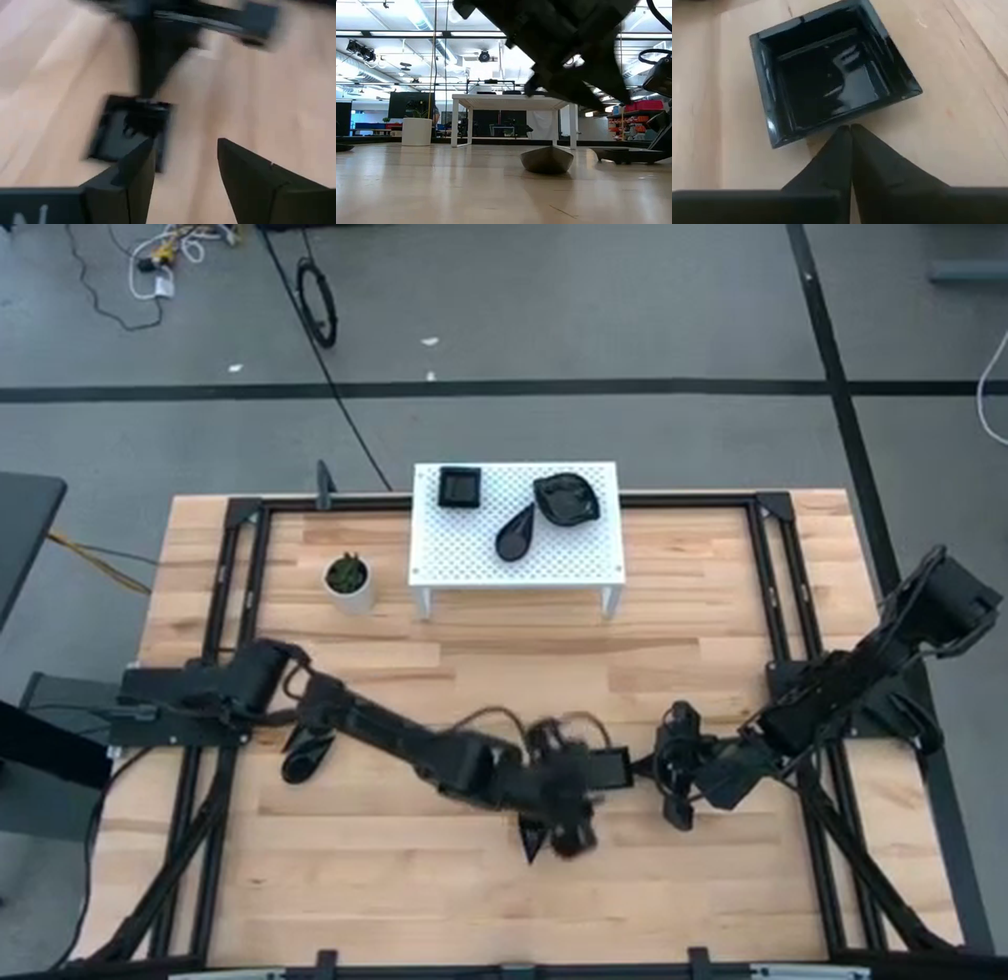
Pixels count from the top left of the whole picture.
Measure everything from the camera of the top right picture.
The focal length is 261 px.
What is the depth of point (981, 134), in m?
0.103
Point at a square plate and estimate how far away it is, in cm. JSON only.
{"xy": [829, 70], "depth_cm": 12.7}
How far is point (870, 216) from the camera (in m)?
0.076
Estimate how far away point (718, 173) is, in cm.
11.8
